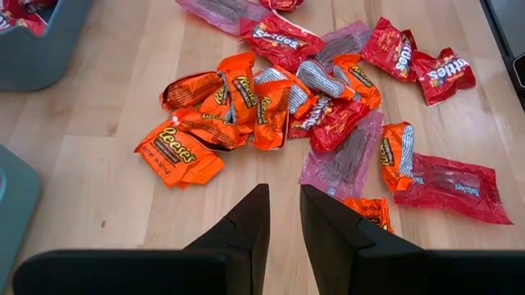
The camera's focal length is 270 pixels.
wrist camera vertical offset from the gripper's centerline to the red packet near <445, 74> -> 3.3 centimetres up.
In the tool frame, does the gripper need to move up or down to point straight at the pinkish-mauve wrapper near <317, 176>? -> Down.
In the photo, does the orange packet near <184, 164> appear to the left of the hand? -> Yes.
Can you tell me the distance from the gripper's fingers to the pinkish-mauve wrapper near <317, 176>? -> Around 15.9 centimetres.
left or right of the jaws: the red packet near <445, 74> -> Right.
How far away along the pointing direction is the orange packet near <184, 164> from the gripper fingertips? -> Around 12.6 centimetres.
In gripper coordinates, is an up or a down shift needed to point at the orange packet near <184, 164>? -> Down.
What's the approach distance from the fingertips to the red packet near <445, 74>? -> Around 22.4 centimetres.
